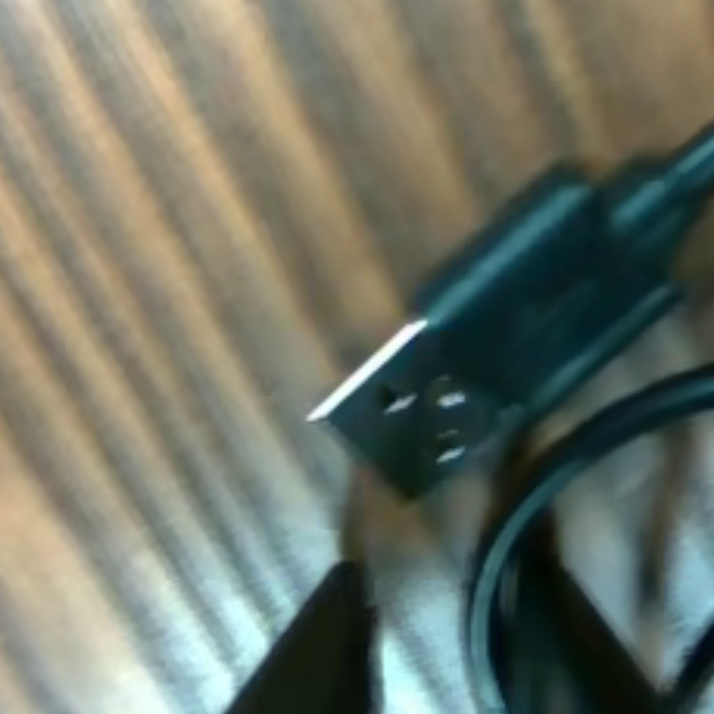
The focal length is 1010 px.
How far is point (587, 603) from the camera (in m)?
0.082
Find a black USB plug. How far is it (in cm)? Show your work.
Location: (550, 291)
Edge pixels: (367, 459), (666, 186)
Size in pixels = sqrt((666 - 367)^2 + (459 - 186)^2) = 405 px
Real size ≈ 3.6 cm
Depth = focal length * real size / size in pixels = 1010 * 3.6 / 405 = 9.0 cm
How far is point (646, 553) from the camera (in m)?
0.094
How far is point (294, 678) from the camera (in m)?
0.069
